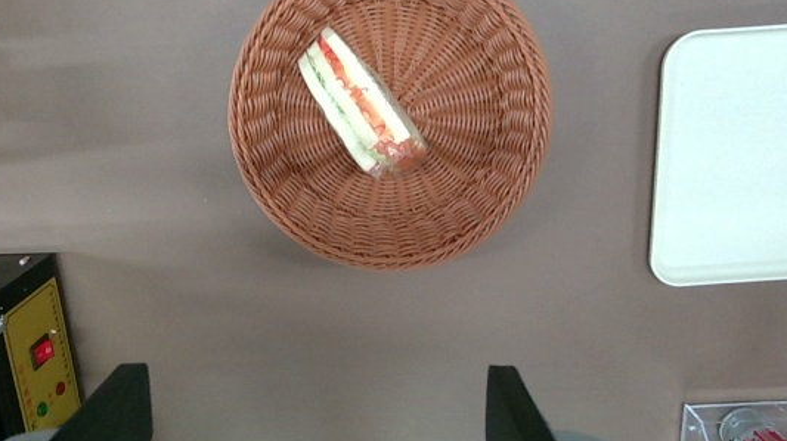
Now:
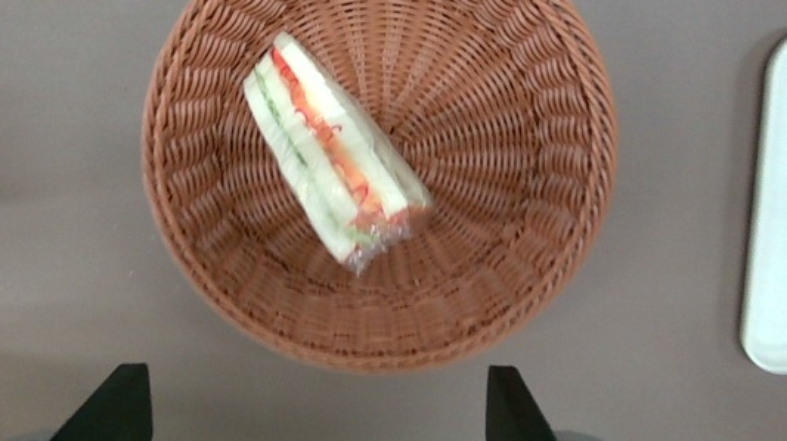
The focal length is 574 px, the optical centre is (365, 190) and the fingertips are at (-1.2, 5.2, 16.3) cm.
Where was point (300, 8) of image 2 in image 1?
[338, 11]
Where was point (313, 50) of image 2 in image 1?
[347, 40]
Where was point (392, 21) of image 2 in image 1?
[401, 22]
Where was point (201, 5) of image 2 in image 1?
[276, 7]
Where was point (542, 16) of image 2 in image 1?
[502, 21]
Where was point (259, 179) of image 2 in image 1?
[304, 131]
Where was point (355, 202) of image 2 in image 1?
[377, 134]
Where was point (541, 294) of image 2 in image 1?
[500, 215]
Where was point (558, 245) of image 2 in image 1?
[513, 180]
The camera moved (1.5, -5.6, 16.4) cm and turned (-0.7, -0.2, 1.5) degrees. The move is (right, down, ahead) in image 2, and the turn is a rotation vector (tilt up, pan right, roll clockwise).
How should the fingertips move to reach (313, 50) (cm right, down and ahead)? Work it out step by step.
Same point in image 1: (347, 40)
Lens distortion: small
Corrected for the turn = (347, 40) rotated by (0.7, 0.2, -1.5) degrees = (345, 33)
Shift in x = 345 - 313 = 32 px
Pixels from centre = 345 - 365 = -20 px
Depth = (focal length × move right - pixels from centre × move ahead) / shift = (574 × 1.5 - (-20) × 16.4) / 32 = (861 - (-328)) / 32 = 1189 / 32 = 37.2 cm
Right of the camera = (x - centre x) × depth / focal length = (313 - 365) × 37.2 / 574 = -3.4 cm
Down from the camera = (y - centre y) × depth / focal length = (50 - 190) × 37.2 / 574 = -9.1 cm
Offset = (right, down, depth) - fingertips = (-3.4, -9.1, 37.2) - (-1.2, 5.2, 16.3) = (-2.2, -14.3, 20.9) cm
Would closing now pinch that exact spot? no
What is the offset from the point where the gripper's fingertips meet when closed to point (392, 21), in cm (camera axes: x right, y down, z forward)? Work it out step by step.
Same point in image 1: (401, 22)
Lens distortion: small
Corrected for the turn = (401, 22) rotated by (0.7, 0.2, -1.5) degrees = (399, 13)
Shift in y = 13 - 21 = -8 px, too small to triangulate
Depth ≈ 36.9 cm
Right of the camera = (x - centre x) × depth / focal length = (392 - 365) × 36.9 / 574 = 1.7 cm
Down from the camera = (y - centre y) × depth / focal length = (21 - 190) × 36.9 / 574 = -10.9 cm
Offset = (right, down, depth) - fingertips = (1.7, -10.9, 36.9) - (-1.2, 5.2, 16.3) = (2.9, -16.1, 20.6) cm
Would closing now pinch that exact spot? no
